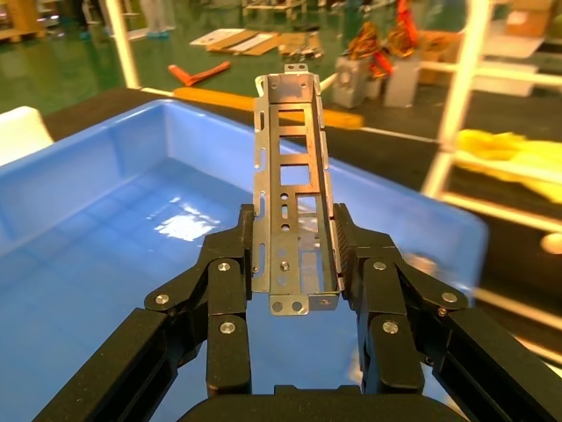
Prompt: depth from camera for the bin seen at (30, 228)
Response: 33.2 cm

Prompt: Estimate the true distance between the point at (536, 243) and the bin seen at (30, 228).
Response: 142.3 cm

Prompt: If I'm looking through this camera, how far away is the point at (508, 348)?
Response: 9.2 cm

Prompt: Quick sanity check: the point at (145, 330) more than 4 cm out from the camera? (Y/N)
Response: Y

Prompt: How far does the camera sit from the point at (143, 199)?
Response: 38.7 cm

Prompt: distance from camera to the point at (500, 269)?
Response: 117.7 cm

